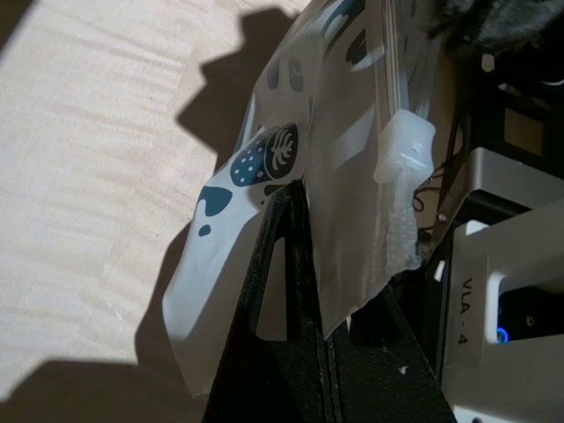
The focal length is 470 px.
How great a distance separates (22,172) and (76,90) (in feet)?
0.158

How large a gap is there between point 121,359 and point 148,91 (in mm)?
129

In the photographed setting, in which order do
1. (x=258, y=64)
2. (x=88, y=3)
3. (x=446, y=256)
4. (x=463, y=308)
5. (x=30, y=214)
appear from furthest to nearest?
(x=446, y=256)
(x=463, y=308)
(x=258, y=64)
(x=88, y=3)
(x=30, y=214)

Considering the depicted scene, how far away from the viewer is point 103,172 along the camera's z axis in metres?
0.213

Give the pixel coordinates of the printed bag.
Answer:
(336, 165)

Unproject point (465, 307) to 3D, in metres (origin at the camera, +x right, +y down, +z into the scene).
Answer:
(0.169, 0.088, 0.440)

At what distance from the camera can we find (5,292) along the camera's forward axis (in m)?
0.182

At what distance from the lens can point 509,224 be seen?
422 mm

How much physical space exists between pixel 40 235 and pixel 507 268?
367 mm

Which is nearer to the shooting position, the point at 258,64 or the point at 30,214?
the point at 30,214

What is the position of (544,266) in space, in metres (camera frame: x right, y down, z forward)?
(0.210, 0.044, 0.383)

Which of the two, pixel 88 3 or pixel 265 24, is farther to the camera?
pixel 265 24

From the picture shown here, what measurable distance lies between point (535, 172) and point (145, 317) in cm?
48.1

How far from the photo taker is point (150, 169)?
0.222 m

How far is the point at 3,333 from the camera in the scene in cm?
17.7

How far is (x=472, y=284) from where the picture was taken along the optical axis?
0.440 metres

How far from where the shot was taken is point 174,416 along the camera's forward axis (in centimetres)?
19.3

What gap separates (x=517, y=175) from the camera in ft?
1.697
